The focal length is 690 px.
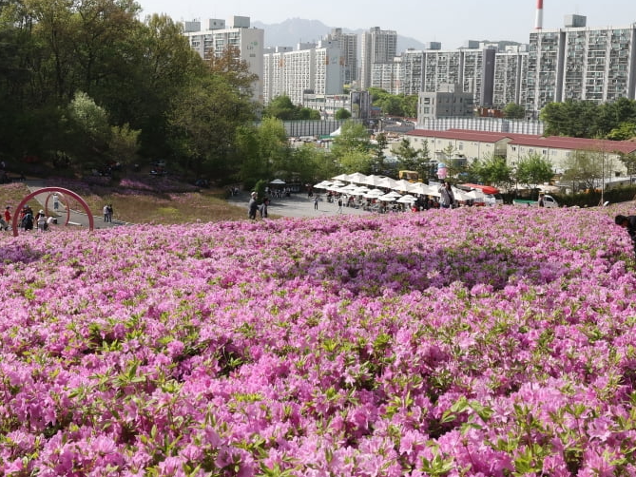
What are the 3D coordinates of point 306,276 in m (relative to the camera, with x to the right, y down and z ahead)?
(-0.14, 0.47, 8.30)

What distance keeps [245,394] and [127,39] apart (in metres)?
58.8

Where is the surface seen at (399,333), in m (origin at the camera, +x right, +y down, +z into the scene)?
(0.66, 0.78, 5.65)

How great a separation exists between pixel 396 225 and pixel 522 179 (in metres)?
66.4

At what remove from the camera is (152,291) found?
770 cm

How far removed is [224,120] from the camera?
184 feet

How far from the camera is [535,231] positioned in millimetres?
12529

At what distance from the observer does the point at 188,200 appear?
44.0 m

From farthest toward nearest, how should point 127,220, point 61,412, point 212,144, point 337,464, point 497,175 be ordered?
1. point 497,175
2. point 212,144
3. point 127,220
4. point 61,412
5. point 337,464

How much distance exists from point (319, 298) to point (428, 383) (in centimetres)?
235

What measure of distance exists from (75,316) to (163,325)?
1072mm

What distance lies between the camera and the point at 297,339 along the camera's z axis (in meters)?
5.63

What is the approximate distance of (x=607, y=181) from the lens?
250 ft

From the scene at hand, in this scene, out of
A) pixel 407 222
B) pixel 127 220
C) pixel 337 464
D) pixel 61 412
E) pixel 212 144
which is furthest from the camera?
pixel 212 144

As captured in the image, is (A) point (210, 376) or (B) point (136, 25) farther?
(B) point (136, 25)

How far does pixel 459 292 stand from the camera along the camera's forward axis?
7362mm

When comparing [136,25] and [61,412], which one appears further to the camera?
[136,25]

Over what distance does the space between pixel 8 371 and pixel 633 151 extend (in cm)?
8330

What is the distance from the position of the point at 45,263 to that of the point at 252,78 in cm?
6208

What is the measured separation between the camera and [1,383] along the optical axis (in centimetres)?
481

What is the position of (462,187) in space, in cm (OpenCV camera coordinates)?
(1415, -501, 6837)

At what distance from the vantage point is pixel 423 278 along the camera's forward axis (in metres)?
8.28

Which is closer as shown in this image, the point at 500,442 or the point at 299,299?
the point at 500,442
